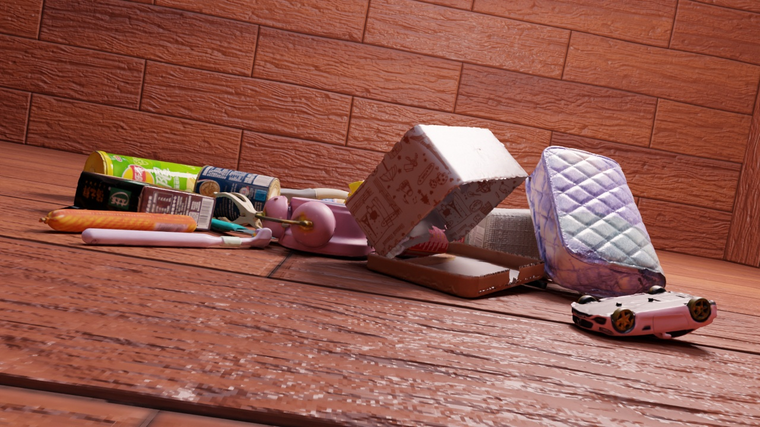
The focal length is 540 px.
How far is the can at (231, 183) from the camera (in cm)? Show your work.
Edges: (196, 180), (279, 194)
True span parallel to the image plane ≈ 12.5 cm
Apparent span = sqrt((279 - 196)^2 + (194 - 180)^2) = 84 px
Distance = focal length * true span / apparent span = 540 * 12.5 / 84 = 80.4 cm
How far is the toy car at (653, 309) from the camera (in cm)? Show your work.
Edges: (571, 307), (716, 315)
True span parallel to the image plane ≈ 12.2 cm
Apparent span = sqrt((716 - 571)^2 + (315 - 307)^2) = 145 px
Distance = focal length * true span / apparent span = 540 * 12.2 / 145 = 45.4 cm
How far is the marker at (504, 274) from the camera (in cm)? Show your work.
Edges: (454, 274), (544, 273)
True span parallel to the image plane ≈ 10.9 cm
Apparent span = sqrt((544 - 454)^2 + (274 - 273)^2) = 90 px
Distance = focal length * true span / apparent span = 540 * 10.9 / 90 = 65.4 cm
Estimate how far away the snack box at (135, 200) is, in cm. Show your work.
Edges: (77, 189), (212, 213)
True span parallel to the image plane ≈ 15.7 cm
Apparent span = sqrt((212 - 77)^2 + (213 - 189)^2) = 137 px
Distance = focal length * true span / apparent span = 540 * 15.7 / 137 = 61.9 cm
